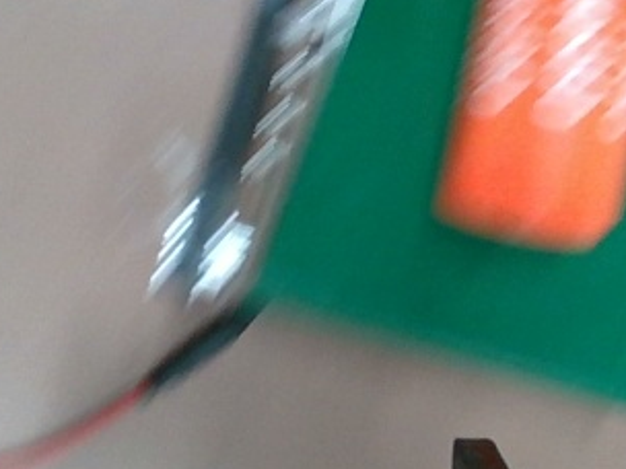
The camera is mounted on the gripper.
camera range gap the surface at <89, 136> over the blurred orange cylinder seen at <563, 75> ... 7.5 cm
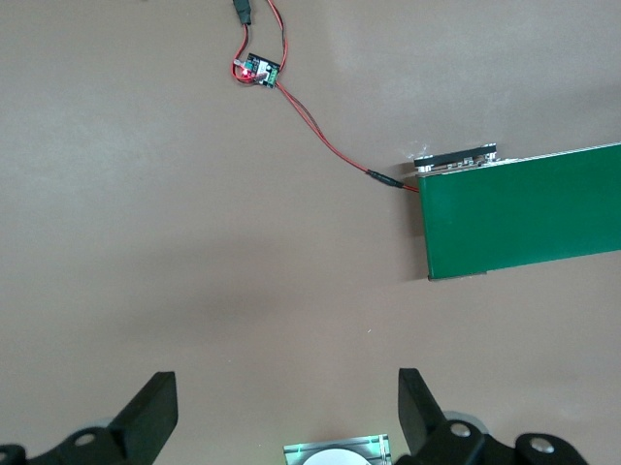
camera range gap the surface at <298, 441> over the small circuit board seen at <259, 70> ... 14.9 cm
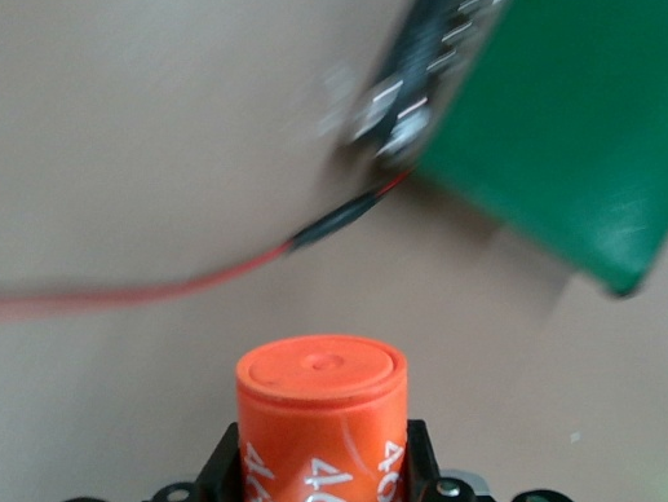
camera range gap the surface at <394, 76> over the surface at <464, 492> ... 10.0 cm
